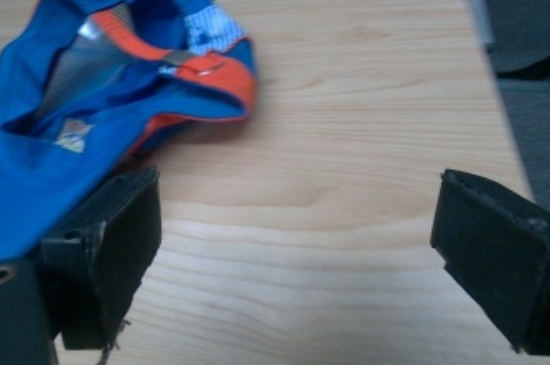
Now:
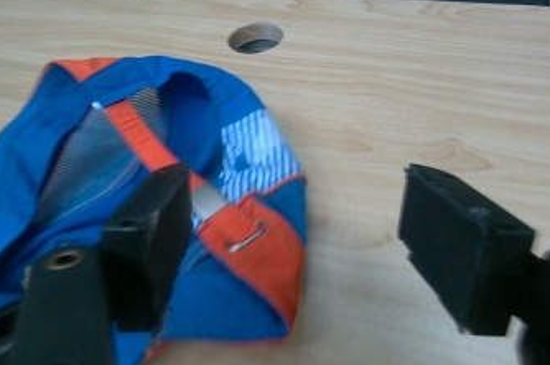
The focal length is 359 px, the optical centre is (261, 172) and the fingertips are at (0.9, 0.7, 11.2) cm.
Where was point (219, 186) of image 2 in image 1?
[189, 51]
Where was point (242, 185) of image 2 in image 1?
[206, 49]
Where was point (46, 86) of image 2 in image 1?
[41, 13]
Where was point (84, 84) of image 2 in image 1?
out of view
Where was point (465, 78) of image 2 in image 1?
out of view
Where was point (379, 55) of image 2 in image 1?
out of view
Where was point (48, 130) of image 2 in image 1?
[46, 45]
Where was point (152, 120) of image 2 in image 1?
[130, 29]
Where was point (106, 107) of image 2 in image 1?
[92, 13]
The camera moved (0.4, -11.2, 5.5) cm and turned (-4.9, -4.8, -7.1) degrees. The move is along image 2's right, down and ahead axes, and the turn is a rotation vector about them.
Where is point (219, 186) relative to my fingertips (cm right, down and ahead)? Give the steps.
Same point in image 1: (189, 51)
Lens distortion: small
Without the rotation = (189, 51) rotated by (4.9, 4.8, 7.1) degrees = (236, 11)
Shift in y = 11 − 186 = -175 px
Pixels from centre = 11 − 172 = -161 px
Depth = (focal length × move down − pixels from centre × move ahead) ÷ shift = (359 × (-11.2) − (-161) × 5.5) ÷ (-175) = (-4020.8 − (-885.5)) ÷ (-175) = -3135.3 ÷ (-175) = 17.9 cm
Right of the camera = (x − centre x) × depth ÷ focal length = (219 − 261) × 17.9 ÷ 359 = -2.1 cm
Down from the camera = (y − centre y) × depth ÷ focal length = (186 − 172) × 17.9 ÷ 359 = 0.7 cm
Offset = (right, down, depth) − fingertips = (-2.1, 0.7, 17.9) − (0.9, 0.7, 11.2) = (-3.0, 0.0, 6.7) cm
Would the fingertips close on that exact spot? no
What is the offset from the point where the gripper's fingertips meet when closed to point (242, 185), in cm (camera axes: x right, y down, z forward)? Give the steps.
Same point in image 1: (206, 49)
Lens distortion: small
Without the rotation = (206, 49) rotated by (4.9, 4.8, 7.1) degrees = (253, 11)
Shift in y = 11 − 185 = -174 px
Pixels from centre = 11 − 172 = -161 px
Depth = (focal length × move down − pixels from centre × move ahead) ÷ shift = (359 × (-11.2) − (-161) × 5.5) ÷ (-174) = (-4020.8 − (-885.5)) ÷ (-174) = -3135.3 ÷ (-174) = 18.0 cm
Right of the camera = (x − centre x) × depth ÷ focal length = (242 − 261) × 18.0 ÷ 359 = -1.0 cm
Down from the camera = (y − centre y) × depth ÷ focal length = (185 − 172) × 18.0 ÷ 359 = 0.7 cm
Offset = (right, down, depth) − fingertips = (-1.0, 0.7, 18.0) − (0.9, 0.7, 11.2) = (-1.9, 0.0, 6.8) cm
Would the fingertips close on that exact spot? no
